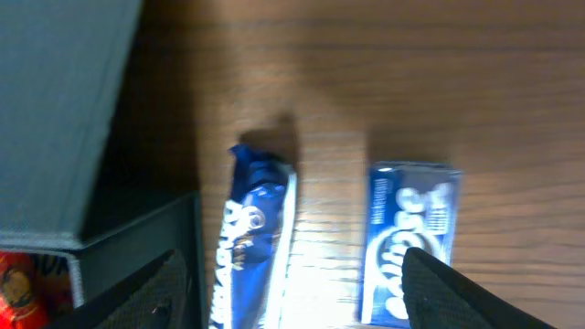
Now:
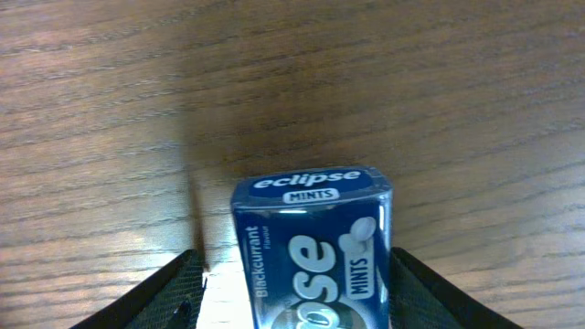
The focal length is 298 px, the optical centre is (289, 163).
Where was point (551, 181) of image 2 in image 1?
[565, 191]
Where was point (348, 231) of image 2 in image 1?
[434, 190]
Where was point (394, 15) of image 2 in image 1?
[468, 79]
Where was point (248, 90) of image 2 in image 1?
[377, 109]
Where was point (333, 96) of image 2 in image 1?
[427, 119]
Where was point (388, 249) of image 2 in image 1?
[455, 205]
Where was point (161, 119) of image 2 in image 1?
[323, 120]
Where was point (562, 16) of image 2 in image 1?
[571, 90]
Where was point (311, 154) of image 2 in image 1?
[408, 152]
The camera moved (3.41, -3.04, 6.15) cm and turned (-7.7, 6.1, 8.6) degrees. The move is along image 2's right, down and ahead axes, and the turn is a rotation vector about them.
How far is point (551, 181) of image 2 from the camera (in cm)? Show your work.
In image 1: (565, 191)
Lens distortion: small
Without the rotation = (565, 191) rotated by (7.7, -6.1, -8.6) degrees = (511, 114)
Parallax in y = 114 - 181 = -67 px
Pixels from centre = 114 - 163 = -49 px
Depth = (focal length * move down - pixels from centre * move ahead) / parallax = (298 * (-3.04) - (-49) * 6.15) / (-67) = (-905.92 - (-301.35)) / (-67) = -604.57 / (-67) = 9.0 cm
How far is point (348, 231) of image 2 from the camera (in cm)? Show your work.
In image 1: (434, 190)
Lens distortion: small
Without the rotation = (434, 190) rotated by (7.7, -6.1, -8.6) degrees = (396, 131)
Parallax in y = 131 - 231 = -100 px
Pixels from centre = 131 - 163 = -32 px
Depth = (focal length * move down - pixels from centre * move ahead) / parallax = (298 * (-3.04) - (-32) * 6.15) / (-100) = (-905.92 - (-196.8)) / (-100) = -709.12 / (-100) = 7.1 cm
